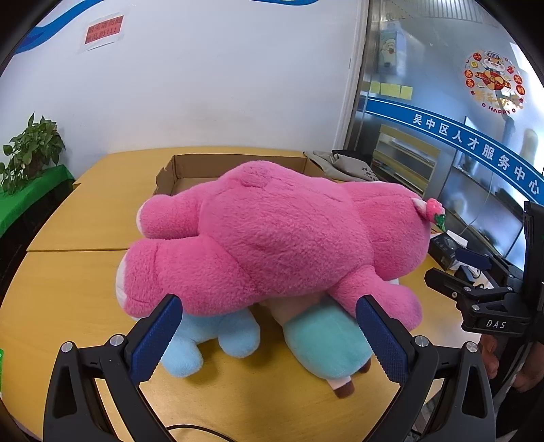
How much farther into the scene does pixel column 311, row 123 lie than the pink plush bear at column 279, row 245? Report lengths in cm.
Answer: 89.8cm
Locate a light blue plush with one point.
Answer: column 238, row 335
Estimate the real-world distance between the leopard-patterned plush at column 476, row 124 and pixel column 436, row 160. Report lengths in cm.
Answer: leopard-patterned plush not visible
